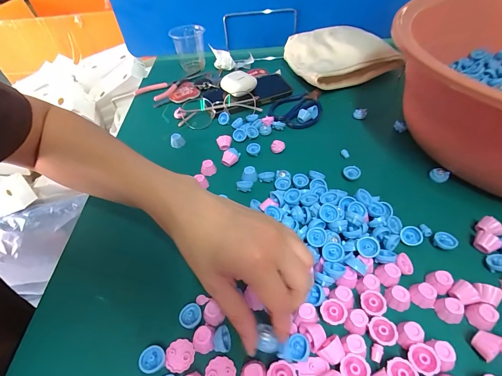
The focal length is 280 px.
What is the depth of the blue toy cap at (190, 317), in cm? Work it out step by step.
Opposite edges: (190, 303), (190, 329)
Physical span ≈ 2.3 cm
Apparent span = 329 - 303 = 26 px
Distance from the camera = focal length × physical span / apparent span = 280 × 2.3 / 26 = 24.8 cm
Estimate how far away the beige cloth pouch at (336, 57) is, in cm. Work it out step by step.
Opposite edges: (289, 66), (390, 45)
Physical span ≈ 18.7 cm
Apparent span = √((390 - 289)² + (66 - 45)²) = 103 px
Distance from the camera = focal length × physical span / apparent span = 280 × 18.7 / 103 = 50.8 cm
